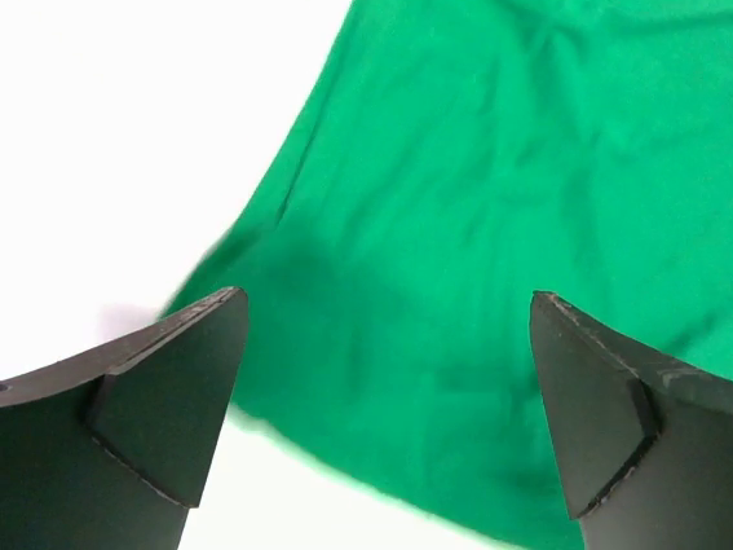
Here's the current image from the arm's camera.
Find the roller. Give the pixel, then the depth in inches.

I don't see a roller.

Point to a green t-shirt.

(556, 188)

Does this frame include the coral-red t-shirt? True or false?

False.

